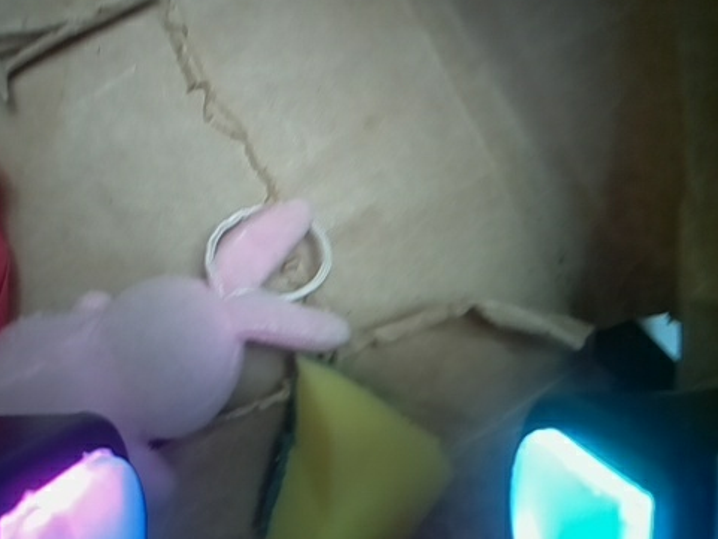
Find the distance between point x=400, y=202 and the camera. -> Approximately 0.142 meters
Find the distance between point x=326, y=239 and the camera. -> Approximately 0.129 meters
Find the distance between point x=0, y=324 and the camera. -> Approximately 0.102 meters
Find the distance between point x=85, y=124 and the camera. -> Approximately 0.119 meters
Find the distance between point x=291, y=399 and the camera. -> Approximately 0.130 meters
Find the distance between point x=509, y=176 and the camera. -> Approximately 0.151 meters
